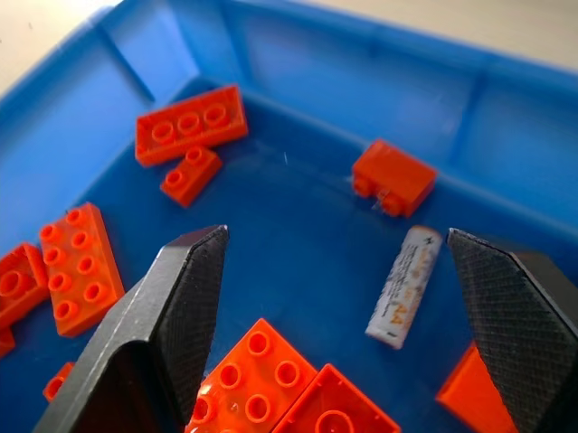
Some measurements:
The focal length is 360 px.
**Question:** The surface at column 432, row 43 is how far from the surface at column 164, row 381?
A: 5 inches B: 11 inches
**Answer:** A

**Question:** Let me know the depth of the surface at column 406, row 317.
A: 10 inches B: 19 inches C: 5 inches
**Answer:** C

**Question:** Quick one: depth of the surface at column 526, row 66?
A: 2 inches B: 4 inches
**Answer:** B

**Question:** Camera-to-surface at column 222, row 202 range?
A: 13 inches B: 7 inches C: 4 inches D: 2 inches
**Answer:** B

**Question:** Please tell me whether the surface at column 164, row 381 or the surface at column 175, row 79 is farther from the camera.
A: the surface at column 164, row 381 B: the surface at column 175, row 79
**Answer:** B

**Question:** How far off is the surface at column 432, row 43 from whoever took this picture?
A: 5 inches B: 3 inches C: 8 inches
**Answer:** A

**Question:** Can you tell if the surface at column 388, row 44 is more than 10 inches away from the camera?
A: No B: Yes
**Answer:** A

